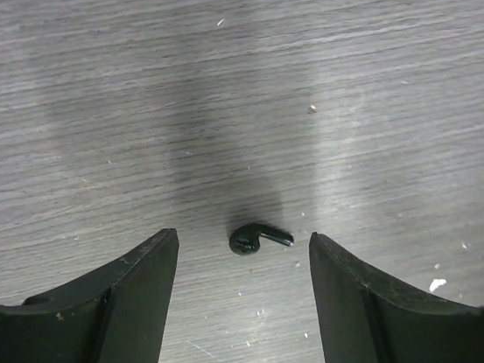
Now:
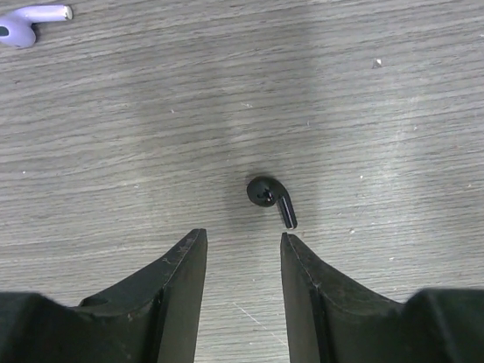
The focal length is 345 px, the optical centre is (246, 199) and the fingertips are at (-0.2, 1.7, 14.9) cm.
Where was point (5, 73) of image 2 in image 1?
out of view
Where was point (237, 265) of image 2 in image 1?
[188, 305]
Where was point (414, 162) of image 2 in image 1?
[350, 197]
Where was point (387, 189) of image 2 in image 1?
[327, 223]
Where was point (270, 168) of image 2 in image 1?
[214, 212]
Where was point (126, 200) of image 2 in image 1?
[66, 253]
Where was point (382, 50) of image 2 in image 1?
[315, 96]
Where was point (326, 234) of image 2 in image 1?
[273, 269]
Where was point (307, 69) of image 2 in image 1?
[245, 116]
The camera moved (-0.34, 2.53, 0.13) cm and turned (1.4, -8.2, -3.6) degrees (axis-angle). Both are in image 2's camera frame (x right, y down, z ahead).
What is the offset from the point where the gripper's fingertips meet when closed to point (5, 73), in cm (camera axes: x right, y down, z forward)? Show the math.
Same point in image 1: out of view, so can't triangulate
Estimated depth ≈ 15.8 cm
Right of the camera ≈ -11.2 cm
Down from the camera ≈ -5.8 cm
Offset = (right, down, depth) − fingertips = (-11.2, -5.8, 15.8) − (-0.2, 1.7, 14.9) = (-11.0, -7.5, 0.9) cm
Would closing now pinch that exact spot? no
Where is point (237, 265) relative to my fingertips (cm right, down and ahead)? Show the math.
Same point in image 1: (188, 305)
Lens distortion: small
Corrected for the turn = (188, 305) rotated by (-1.4, 8.2, 3.6) degrees = (231, 310)
Parallax in y = 310 − 265 = 45 px
Pixels from centre = 310 − 199 = 111 px
Depth = (focal length × move down − pixels from centre × move ahead) / parallax = (345 × 2.53 − 111 × 0.13) / 45 = (872.85 − 14.43) / 45 = 858.42 / 45 = 19.1 cm
Right of the camera = (x − centre x) × depth / focal length = (237 − 246) × 19.1 / 345 = -0.5 cm
Down from the camera = (y − centre y) × depth / focal length = (265 − 199) × 19.1 / 345 = 3.7 cm
Offset = (right, down, depth) − fingertips = (-0.5, 3.7, 19.1) − (-0.2, 1.7, 14.9) = (-0.3, 2.0, 4.2) cm
Would closing now pinch that exact spot? no
